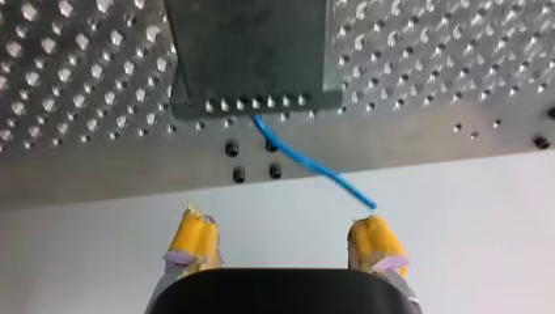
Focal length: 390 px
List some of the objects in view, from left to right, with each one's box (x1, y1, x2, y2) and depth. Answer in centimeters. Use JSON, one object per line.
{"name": "perforated metal plate", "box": [0, 0, 555, 207], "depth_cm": 25.8}
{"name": "black screw", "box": [225, 140, 240, 157], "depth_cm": 28.7}
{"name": "black screw", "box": [233, 166, 246, 183], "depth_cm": 30.5}
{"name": "black screw", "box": [268, 164, 283, 179], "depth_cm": 30.3}
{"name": "black screw", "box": [534, 135, 551, 150], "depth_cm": 30.4}

